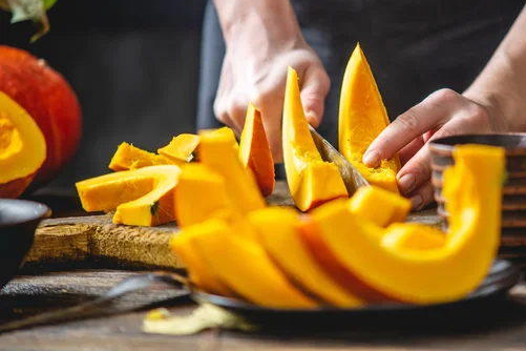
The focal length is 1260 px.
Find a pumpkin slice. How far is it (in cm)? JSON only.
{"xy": [418, 265], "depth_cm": 77.9}
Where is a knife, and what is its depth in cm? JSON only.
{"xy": [339, 162], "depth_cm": 111.6}
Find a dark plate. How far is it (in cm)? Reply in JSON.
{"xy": [380, 313], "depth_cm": 78.4}
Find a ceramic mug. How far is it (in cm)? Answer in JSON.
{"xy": [518, 189], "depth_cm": 89.7}
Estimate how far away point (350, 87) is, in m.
1.196
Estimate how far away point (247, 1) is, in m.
1.414
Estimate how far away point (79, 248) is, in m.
1.070
